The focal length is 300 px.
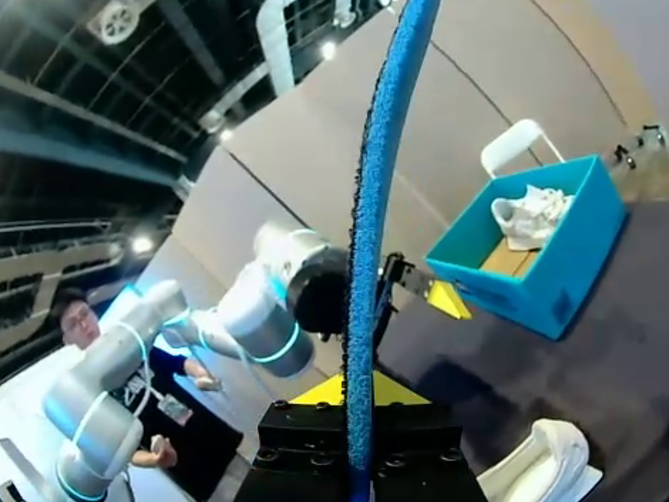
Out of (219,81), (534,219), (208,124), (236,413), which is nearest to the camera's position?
(534,219)

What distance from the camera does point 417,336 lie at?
2.388ft

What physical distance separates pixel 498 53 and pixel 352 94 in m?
1.019

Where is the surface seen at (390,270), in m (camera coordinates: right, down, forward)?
(0.054, 0.019, 0.286)

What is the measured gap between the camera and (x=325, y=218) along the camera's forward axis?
1.689m

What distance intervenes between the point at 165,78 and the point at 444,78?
14.764ft

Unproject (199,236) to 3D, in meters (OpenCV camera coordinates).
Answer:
(-0.895, -0.100, 1.851)

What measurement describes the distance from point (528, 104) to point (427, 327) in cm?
173.0

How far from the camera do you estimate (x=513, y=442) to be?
11.47 inches

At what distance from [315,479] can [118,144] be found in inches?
231.91

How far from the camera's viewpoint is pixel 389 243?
5.782ft

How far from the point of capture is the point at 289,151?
166.9 centimetres

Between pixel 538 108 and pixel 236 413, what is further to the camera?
pixel 236 413

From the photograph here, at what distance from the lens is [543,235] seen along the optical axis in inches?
19.26

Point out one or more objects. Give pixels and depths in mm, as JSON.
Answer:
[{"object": "insole", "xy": [385, 127], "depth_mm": 63}]

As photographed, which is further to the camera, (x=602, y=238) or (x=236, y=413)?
(x=236, y=413)

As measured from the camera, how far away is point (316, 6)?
4478 mm

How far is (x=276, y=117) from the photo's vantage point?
5.451 ft
